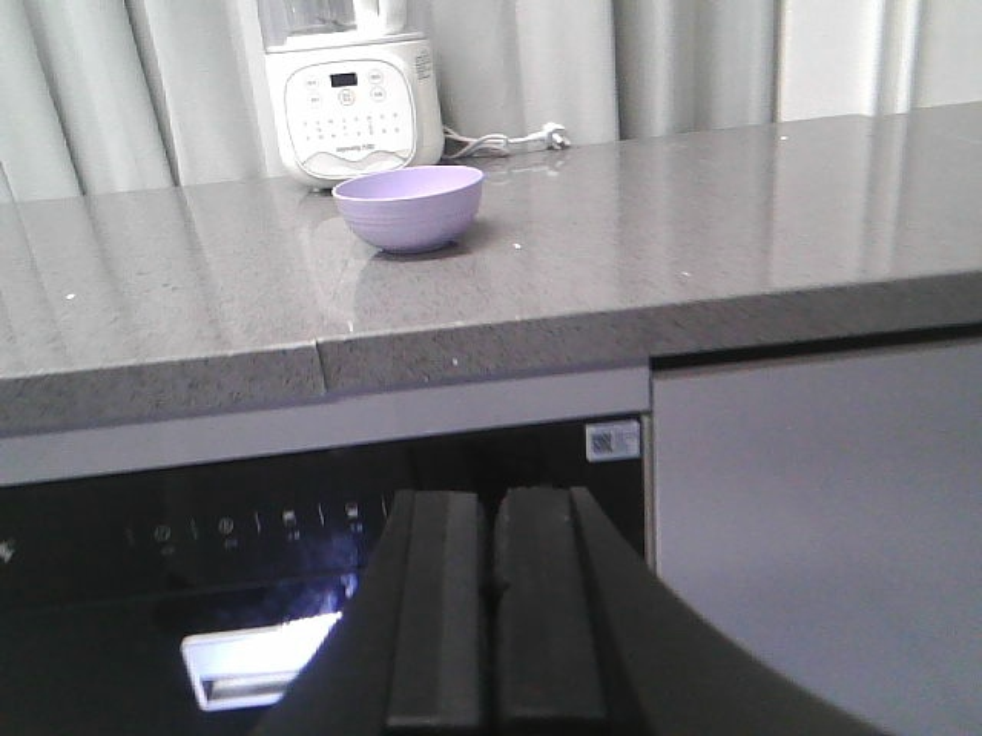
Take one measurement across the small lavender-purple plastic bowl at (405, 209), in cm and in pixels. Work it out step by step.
Physical size ≈ 11.8 cm
Opposite edges: (338, 209), (476, 209)
Size in pixels = 476 − 338 = 138 px
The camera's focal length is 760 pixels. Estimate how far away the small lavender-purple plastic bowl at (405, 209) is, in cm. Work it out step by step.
Depth = focal length × physical size ÷ size in pixels = 760 × 11.8 ÷ 138 = 65.0 cm
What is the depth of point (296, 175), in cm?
94.6
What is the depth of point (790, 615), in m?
0.63
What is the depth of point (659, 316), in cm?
51.6
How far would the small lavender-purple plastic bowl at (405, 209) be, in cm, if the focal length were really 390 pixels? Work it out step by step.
Depth = focal length × physical size ÷ size in pixels = 390 × 11.8 ÷ 138 = 33.3 cm
